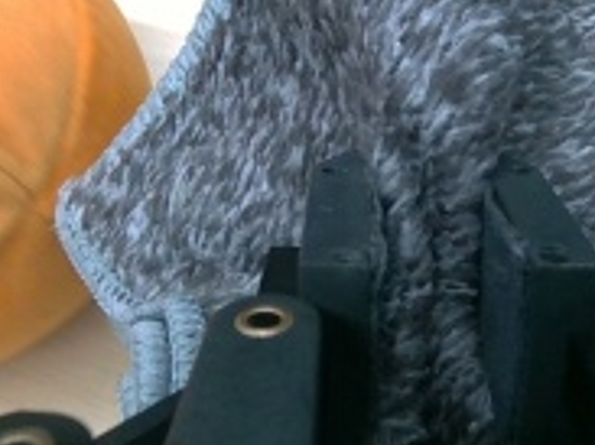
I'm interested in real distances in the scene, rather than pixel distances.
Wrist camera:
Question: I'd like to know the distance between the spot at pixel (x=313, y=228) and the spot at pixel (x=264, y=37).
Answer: 3.5 centimetres

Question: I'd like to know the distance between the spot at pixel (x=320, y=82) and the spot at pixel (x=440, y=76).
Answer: 1.7 centimetres

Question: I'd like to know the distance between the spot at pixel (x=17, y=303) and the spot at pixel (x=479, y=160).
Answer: 11.2 centimetres

